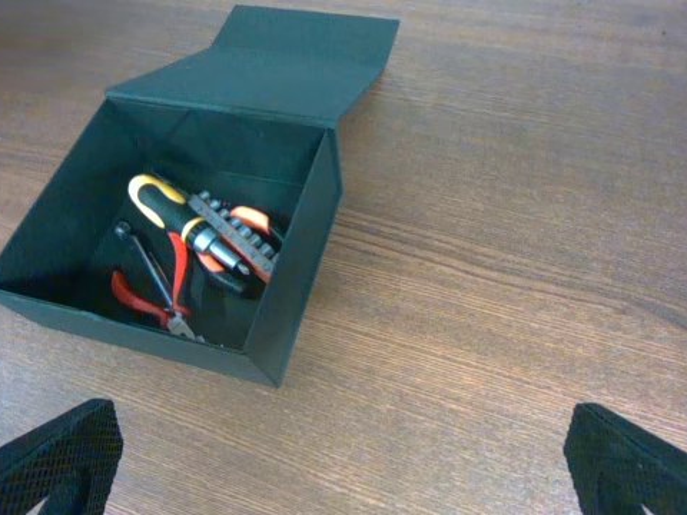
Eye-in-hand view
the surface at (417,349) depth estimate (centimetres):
34.4
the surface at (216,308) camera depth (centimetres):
37.0
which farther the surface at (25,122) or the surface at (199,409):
surface at (25,122)
